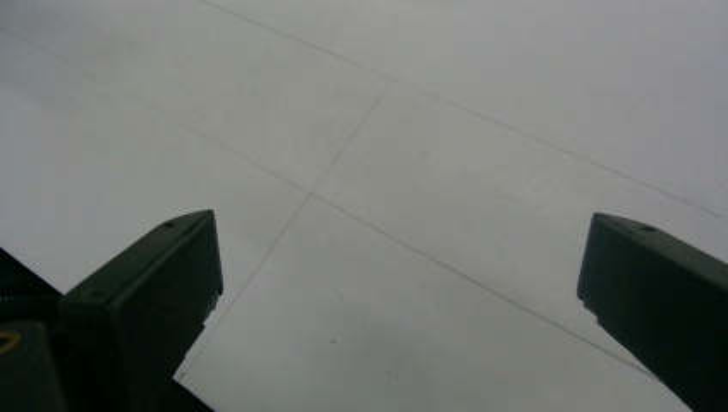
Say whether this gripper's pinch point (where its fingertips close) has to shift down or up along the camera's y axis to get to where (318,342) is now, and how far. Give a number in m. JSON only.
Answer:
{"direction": "down", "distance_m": 0.057}

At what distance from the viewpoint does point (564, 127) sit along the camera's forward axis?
0.21 m

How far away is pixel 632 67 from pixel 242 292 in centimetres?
26.6

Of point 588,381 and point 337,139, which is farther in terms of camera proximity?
point 337,139

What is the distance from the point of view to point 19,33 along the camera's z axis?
26.7 centimetres

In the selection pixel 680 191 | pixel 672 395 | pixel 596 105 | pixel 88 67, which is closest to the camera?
pixel 672 395

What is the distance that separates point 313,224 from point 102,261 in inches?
4.42

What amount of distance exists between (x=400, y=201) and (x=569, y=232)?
87mm

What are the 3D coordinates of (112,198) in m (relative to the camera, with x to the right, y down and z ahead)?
(-0.142, -0.004, 0.210)

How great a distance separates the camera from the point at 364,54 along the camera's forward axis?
246mm

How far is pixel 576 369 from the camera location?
164 millimetres

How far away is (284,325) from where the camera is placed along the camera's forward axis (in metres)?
0.18

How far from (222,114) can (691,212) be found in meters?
0.27

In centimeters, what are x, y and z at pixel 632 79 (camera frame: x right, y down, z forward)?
(16.6, -7.7, 22.8)

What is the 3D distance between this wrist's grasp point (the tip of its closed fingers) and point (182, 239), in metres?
0.06

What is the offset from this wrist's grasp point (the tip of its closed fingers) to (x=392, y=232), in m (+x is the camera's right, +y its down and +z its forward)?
(0.006, 0.008, 0.082)

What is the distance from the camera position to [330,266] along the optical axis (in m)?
0.19

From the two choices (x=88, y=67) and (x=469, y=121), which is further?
(x=88, y=67)

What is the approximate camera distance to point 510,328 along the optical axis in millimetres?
173

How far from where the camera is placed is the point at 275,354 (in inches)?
6.79

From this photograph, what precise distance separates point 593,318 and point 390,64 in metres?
0.18

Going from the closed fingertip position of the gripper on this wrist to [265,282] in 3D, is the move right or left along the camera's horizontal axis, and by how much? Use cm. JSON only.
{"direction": "left", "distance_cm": 5.8}

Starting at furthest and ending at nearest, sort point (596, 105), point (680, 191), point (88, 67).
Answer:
point (88, 67), point (596, 105), point (680, 191)

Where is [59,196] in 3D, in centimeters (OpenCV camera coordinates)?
(-17.4, -0.5, 21.1)

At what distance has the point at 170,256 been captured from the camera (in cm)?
7.2

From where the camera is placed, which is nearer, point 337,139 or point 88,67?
point 337,139

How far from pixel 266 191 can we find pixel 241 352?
84mm
